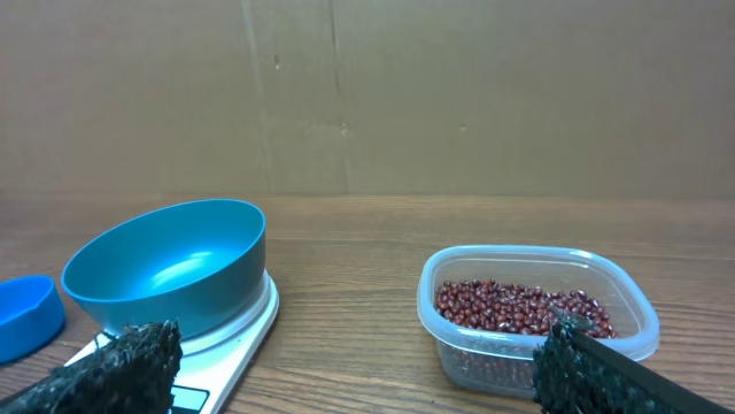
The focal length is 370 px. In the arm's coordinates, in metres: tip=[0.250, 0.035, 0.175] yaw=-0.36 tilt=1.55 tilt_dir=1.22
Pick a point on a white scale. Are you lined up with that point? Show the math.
White scale: pixel (236, 344)
Going straight down, the gripper lands: below the picture
Gap right in the picture ≈ -0.126 m
Gap up in the picture ≈ 0.166 m
Picture right, in the arm's axes = (cos(yaw), sin(yaw)) = (cos(-0.36), sin(-0.36)) = (0.936, -0.352)
Picture up, in the arm's axes = (-sin(yaw), cos(yaw)) = (0.352, 0.936)
Move = gap right · picture right + gap up · picture up = -0.126 · (0.936, -0.352) + 0.166 · (0.352, 0.936) = (-0.060, 0.200) m
Goal = tip + move = (0.250, 0.035) + (-0.060, 0.200) = (0.190, 0.235) m
Length of the move = √((-0.060)² + 0.200²) = 0.209 m
Lined up (within 0.02 m)? 0.209 ≥ 0.02, so no
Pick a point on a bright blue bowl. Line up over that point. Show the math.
Bright blue bowl: pixel (167, 269)
Going straight down, the gripper lands: below the picture
Gap right in the picture ≈ -0.222 m
Gap up in the picture ≈ 0.251 m
Picture right, in the arm's axes = (cos(yaw), sin(yaw)) = (cos(-0.36), sin(-0.36)) = (0.936, -0.352)
Picture up, in the arm's axes = (-sin(yaw), cos(yaw)) = (0.352, 0.936)
Move = gap right · picture right + gap up · picture up = -0.222 · (0.936, -0.352) + 0.251 · (0.352, 0.936) = (-0.119, 0.313) m
Goal = tip + move = (0.250, 0.035) + (-0.119, 0.313) = (0.131, 0.348) m
Length of the move = √((-0.119)² + 0.313²) = 0.335 m
Already lined up (within 0.02 m)? 0.335 ≥ 0.02, so no
